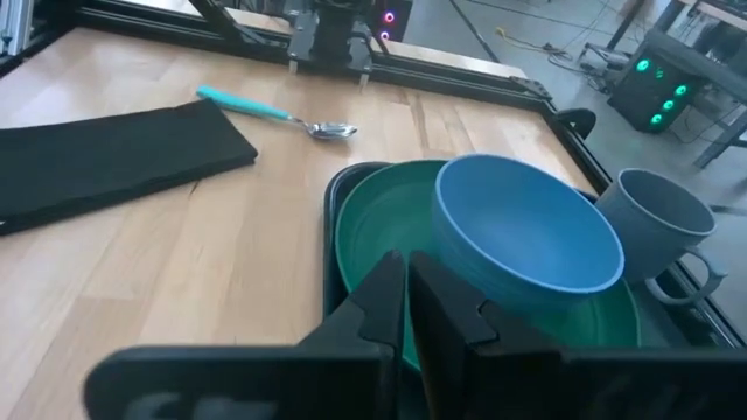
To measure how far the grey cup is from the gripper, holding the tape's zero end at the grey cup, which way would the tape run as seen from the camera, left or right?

left

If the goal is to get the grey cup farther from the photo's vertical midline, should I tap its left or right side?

left

